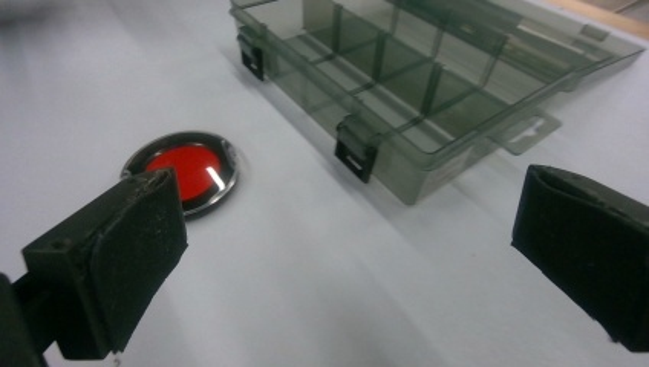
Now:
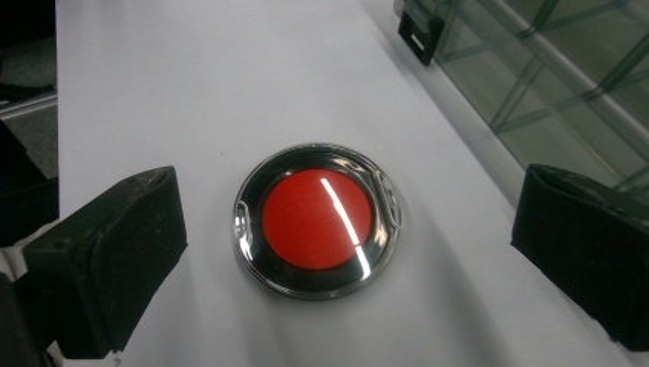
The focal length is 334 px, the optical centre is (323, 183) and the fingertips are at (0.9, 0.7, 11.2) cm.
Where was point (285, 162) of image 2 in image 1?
[159, 145]
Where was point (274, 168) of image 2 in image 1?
[151, 150]
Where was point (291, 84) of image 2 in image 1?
[167, 103]
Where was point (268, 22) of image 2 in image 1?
[149, 67]
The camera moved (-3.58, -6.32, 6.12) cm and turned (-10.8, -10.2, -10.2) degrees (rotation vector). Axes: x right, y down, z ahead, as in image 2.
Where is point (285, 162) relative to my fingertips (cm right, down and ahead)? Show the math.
In image 1: (159, 145)
Lens distortion: small
Corrected for the turn = (159, 145) rotated by (10.8, 10.2, 10.2) degrees = (236, 61)
Disparity in y = 61 − 162 = -101 px
Pixels from centre = 61 − 183 = -122 px
Depth = (focal length × move down − pixels from centre × move ahead) / disparity = (334 × (-6.32) − (-122) × 6.12) / (-101) = (-2110.88 − (-746.64)) / (-101) = -1364.24 / (-101) = 13.5 cm
Right of the camera = (x − centre x) × depth / focal length = (285 − 323) × 13.5 / 334 = -1.5 cm
Down from the camera = (y − centre y) × depth / focal length = (162 − 183) × 13.5 / 334 = -0.8 cm
Offset = (right, down, depth) − fingertips = (-1.5, -0.8, 13.5) − (0.9, 0.7, 11.2) = (-2.4, -1.5, 2.3) cm
Is that point where the fingertips would close? no
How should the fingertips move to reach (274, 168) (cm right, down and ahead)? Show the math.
In image 1: (151, 150)
Lens distortion: small
Corrected for the turn = (151, 150) rotated by (10.8, 10.2, 10.2) degrees = (228, 65)
Disparity in y = 65 − 168 = -103 px
Pixels from centre = 65 − 183 = -118 px
Depth = (focal length × move down − pixels from centre × move ahead) / disparity = (334 × (-6.32) − (-118) × 6.12) / (-103) = (-2110.88 − (-722.16)) / (-103) = -1388.72 / (-103) = 13.5 cm
Right of the camera = (x − centre x) × depth / focal length = (274 − 323) × 13.5 / 334 = -2.0 cm
Down from the camera = (y − centre y) × depth / focal length = (168 − 183) × 13.5 / 334 = -0.6 cm
Offset = (right, down, depth) − fingertips = (-2.0, -0.6, 13.5) − (0.9, 0.7, 11.2) = (-2.9, -1.3, 2.3) cm
Is that point where the fingertips would close? no
